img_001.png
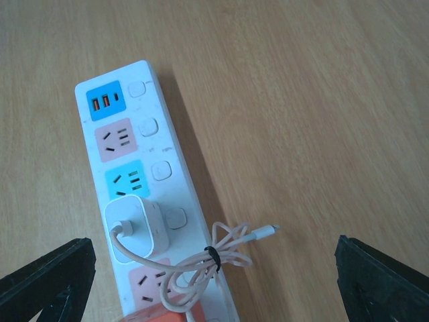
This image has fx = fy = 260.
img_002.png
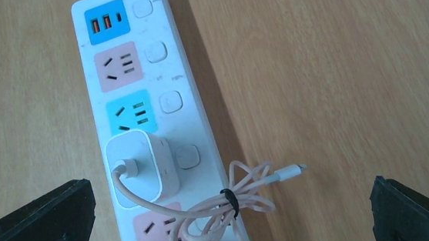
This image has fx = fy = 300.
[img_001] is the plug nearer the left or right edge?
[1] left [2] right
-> 1
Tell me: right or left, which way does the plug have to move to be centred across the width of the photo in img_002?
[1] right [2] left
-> 1
